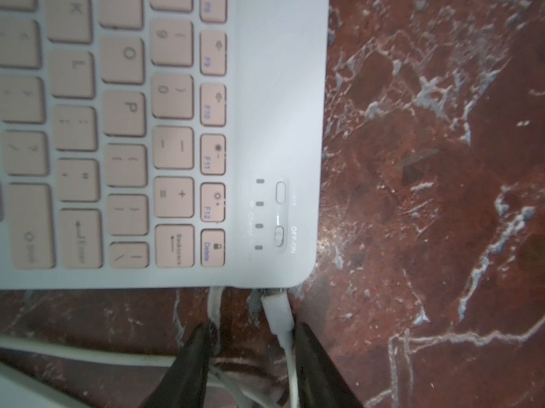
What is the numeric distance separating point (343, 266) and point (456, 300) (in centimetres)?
5.7

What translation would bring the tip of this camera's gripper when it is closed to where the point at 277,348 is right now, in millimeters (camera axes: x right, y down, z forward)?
(11, 10, 7)

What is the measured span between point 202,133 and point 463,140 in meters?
0.11

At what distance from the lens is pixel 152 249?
85 millimetres

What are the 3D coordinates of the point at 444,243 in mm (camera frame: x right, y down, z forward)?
(76, 17, 110)

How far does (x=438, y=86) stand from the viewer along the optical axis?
3.97 inches

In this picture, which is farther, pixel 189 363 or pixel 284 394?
pixel 284 394

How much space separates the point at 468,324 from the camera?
0.384 feet

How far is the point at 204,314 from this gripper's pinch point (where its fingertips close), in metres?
0.02

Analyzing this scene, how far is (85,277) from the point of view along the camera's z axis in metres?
0.08

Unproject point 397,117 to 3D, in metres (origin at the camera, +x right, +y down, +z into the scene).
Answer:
(0.051, -0.033, 0.099)

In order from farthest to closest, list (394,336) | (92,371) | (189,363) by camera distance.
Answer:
(394,336)
(92,371)
(189,363)

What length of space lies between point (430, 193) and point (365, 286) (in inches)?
1.84

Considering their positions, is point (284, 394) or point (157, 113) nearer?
point (157, 113)

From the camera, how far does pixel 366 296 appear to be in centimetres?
10.6

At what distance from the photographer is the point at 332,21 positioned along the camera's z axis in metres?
0.09

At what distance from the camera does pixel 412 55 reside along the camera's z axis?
9.7 cm

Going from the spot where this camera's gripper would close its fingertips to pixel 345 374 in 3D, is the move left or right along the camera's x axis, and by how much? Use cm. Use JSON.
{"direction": "right", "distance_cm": 4.2}

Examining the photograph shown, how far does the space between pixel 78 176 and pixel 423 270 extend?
0.480 ft

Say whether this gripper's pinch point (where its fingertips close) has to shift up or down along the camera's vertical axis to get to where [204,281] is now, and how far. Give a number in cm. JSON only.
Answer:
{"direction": "up", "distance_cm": 2.1}

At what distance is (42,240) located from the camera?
0.252 ft

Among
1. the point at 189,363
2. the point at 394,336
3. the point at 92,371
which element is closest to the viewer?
the point at 189,363

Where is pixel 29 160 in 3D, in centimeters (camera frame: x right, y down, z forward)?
(-8.6, -1.5, 7.3)

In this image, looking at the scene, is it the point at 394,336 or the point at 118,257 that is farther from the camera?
the point at 394,336

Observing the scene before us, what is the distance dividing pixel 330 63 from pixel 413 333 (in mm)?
117

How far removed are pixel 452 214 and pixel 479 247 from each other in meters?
0.02

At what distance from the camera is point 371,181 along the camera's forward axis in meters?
0.10
